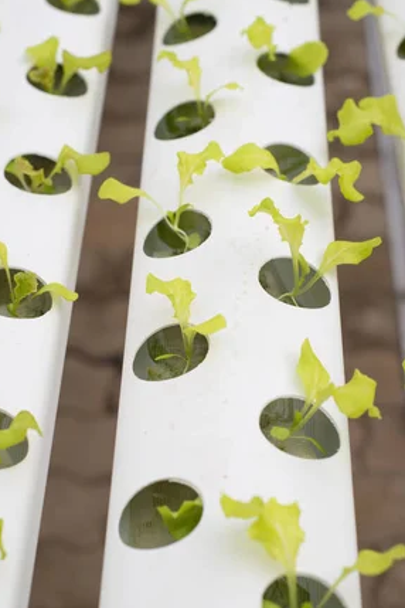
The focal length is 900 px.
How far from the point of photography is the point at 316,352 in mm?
648

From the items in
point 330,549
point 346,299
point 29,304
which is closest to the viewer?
point 330,549

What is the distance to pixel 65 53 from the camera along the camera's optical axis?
81cm

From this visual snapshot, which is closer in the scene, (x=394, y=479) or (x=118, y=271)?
(x=394, y=479)

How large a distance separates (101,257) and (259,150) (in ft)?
0.66

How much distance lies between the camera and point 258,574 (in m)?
0.53

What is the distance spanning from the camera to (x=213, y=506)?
22.1 inches

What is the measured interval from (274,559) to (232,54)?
1.64 ft

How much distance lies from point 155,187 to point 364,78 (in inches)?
13.7

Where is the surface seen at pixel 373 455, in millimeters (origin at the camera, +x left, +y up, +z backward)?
(-136, -121, -717)

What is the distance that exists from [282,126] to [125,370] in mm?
278

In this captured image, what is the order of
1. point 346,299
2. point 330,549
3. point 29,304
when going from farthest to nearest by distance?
1. point 346,299
2. point 29,304
3. point 330,549

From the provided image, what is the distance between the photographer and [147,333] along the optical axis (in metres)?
0.66

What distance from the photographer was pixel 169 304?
2.21 ft

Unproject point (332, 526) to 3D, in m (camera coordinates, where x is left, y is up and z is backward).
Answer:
(-0.08, -0.14, -0.56)

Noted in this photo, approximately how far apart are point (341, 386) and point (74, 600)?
249 mm

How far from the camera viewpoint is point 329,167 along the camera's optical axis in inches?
28.0

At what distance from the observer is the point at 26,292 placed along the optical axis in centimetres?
66

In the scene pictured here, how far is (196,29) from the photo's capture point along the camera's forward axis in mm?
905

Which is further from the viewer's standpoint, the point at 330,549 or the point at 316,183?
the point at 316,183

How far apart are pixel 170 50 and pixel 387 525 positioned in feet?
1.62

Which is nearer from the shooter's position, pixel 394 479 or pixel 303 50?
pixel 394 479

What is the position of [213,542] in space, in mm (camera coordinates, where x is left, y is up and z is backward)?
(-6, -145, -544)
